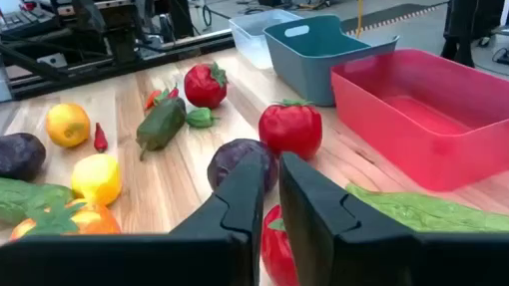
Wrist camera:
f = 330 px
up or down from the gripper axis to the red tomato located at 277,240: down
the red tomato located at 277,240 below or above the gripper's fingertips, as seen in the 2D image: below
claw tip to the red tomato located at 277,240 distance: 4 inches
